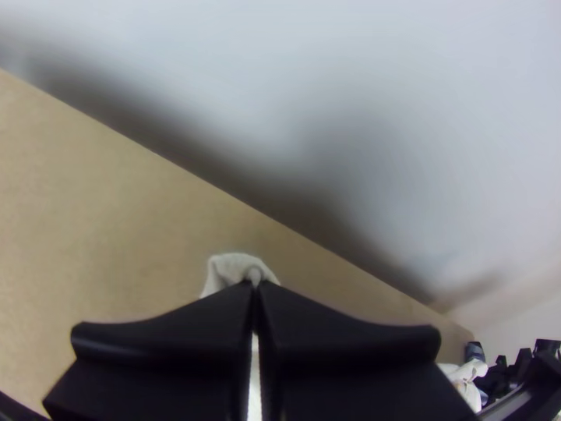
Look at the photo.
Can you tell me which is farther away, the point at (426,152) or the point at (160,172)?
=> My answer is the point at (426,152).
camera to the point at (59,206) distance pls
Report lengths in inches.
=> 4.4 in or so.
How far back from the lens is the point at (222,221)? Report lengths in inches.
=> The depth is 7.5 in.
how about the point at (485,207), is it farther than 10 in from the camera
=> yes
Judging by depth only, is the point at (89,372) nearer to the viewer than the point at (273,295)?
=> yes
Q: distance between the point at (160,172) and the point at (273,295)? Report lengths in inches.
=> About 5.4 in apart.
